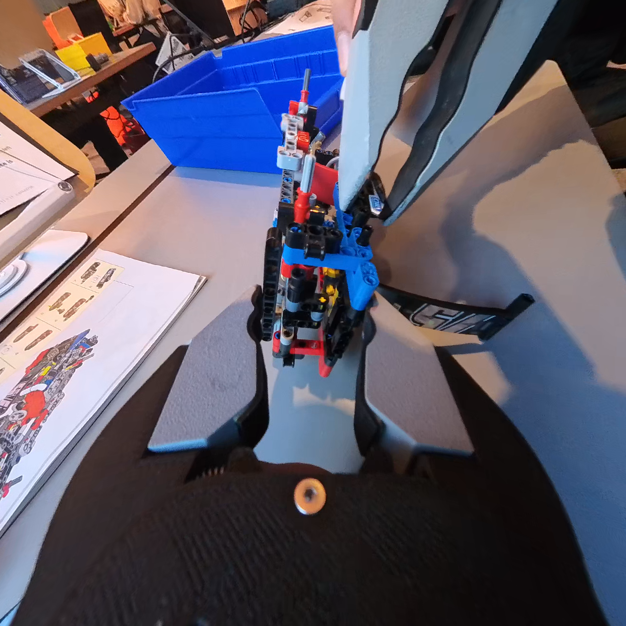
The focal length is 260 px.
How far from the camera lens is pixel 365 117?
110 mm

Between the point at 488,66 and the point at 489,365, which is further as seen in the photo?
the point at 489,365

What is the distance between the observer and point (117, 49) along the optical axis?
3083 mm

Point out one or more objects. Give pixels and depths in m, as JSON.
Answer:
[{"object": "blue bin", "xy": [210, 125], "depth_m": 0.353}, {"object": "half-built lego model", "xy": [311, 250], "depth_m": 0.103}, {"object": "grey axle", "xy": [307, 79], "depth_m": 0.204}, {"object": "grey table", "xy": [210, 216], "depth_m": 0.349}, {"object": "open instruction booklet", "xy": [111, 325], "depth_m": 0.265}, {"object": "long curved black panel", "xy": [451, 316], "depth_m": 0.158}]

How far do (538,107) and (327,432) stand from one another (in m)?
0.449

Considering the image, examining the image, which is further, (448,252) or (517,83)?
(448,252)

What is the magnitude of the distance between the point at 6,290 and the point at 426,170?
20.11 inches

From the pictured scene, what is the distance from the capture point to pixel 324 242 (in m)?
0.105

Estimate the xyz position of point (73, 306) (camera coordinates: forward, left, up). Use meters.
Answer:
(0.298, 0.271, 0.007)

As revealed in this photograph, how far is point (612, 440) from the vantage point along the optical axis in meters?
0.133

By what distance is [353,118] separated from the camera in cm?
11.3

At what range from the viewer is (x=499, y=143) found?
29.7 centimetres

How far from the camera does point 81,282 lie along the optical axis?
0.319 meters

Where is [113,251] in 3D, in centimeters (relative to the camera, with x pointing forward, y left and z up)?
(35.4, 26.9, 8.3)

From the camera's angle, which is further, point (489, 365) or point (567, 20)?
point (489, 365)

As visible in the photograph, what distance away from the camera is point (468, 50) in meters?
0.106

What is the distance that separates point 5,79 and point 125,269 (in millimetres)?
1808

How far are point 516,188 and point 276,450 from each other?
31.0cm
